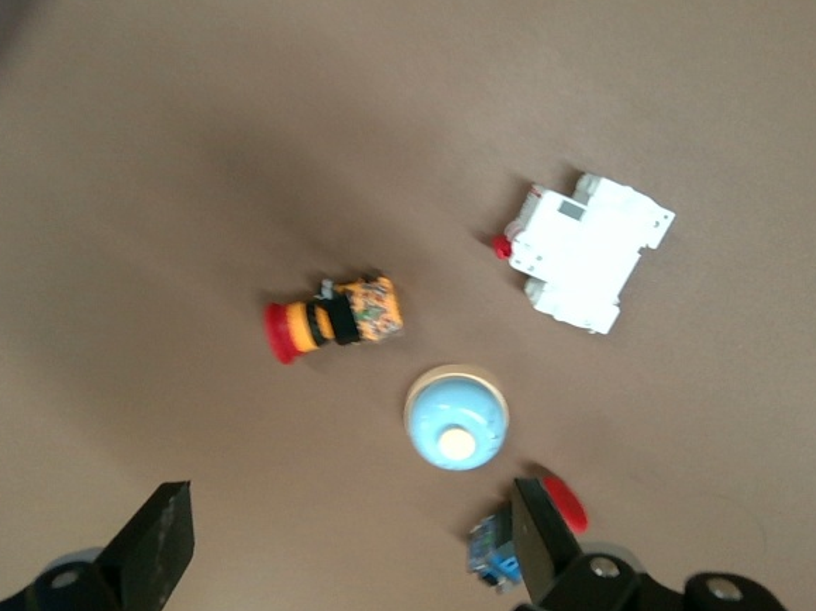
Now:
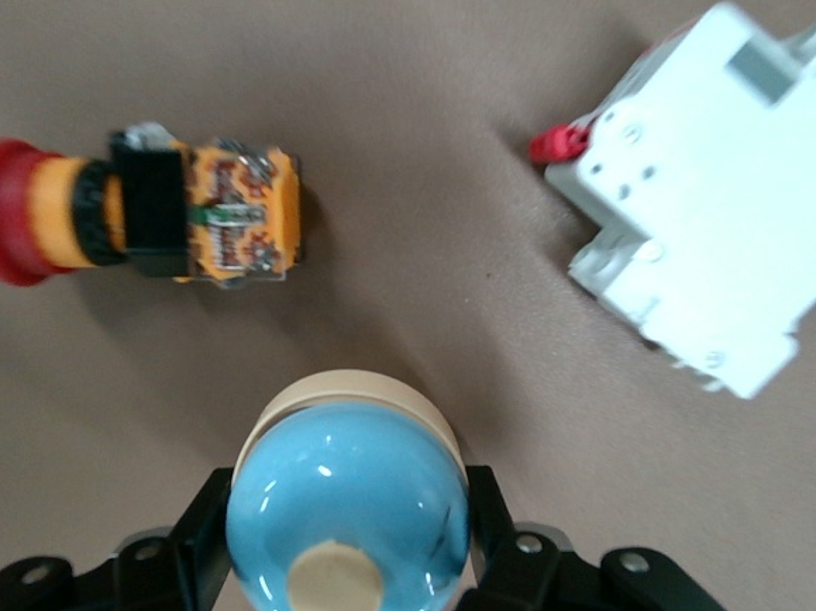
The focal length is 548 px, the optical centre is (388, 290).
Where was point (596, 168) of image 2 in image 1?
[517, 261]
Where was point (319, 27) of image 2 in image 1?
[382, 213]
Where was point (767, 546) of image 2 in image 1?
[659, 391]
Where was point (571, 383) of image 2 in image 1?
[542, 339]
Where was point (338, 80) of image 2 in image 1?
[397, 234]
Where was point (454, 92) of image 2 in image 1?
[451, 225]
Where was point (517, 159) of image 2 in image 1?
[488, 247]
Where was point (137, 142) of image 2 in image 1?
[329, 296]
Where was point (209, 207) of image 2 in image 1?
[363, 313]
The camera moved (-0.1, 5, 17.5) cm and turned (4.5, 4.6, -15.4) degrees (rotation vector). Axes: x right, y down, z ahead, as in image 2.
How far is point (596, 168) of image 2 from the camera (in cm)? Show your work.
Match in image 1: (517, 261)
Lens distortion: small
Without the rotation = (517, 261) rotated by (-4.5, -4.6, 15.4) degrees = (469, 333)
Parallax in y = 333 - 168 = 165 px
Pixels from centre = 333 - 290 = 43 px
Depth = (focal length × move down - pixels from centre × move ahead) / parallax = (548 × 5 - 43 × 17.5) / 165 = (2740 - 752.5) / 165 = 1987.5 / 165 = 12.0 cm
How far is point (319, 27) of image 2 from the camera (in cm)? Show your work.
Match in image 1: (382, 213)
Lens distortion: small
Without the rotation = (382, 213) rotated by (-4.5, -4.6, 15.4) degrees = (353, 251)
Parallax in y = 251 - 27 = 224 px
Pixels from centre = 251 - 290 = -39 px
Depth = (focal length × move down - pixels from centre × move ahead) / parallax = (548 × 5 - (-39) × 17.5) / 224 = (2740 - (-682.5)) / 224 = 3422.5 / 224 = 15.3 cm
